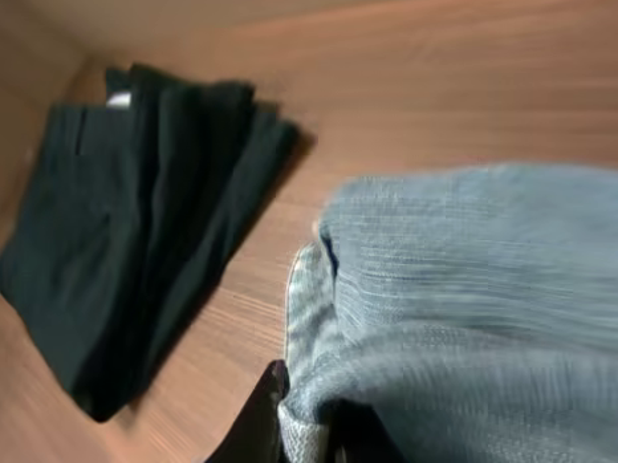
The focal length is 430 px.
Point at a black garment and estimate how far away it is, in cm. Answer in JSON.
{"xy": [154, 175], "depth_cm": 30.5}
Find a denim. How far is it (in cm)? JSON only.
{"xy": [513, 292], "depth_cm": 17.8}
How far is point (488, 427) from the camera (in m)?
0.154
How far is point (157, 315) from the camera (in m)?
0.301
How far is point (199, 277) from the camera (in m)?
0.299
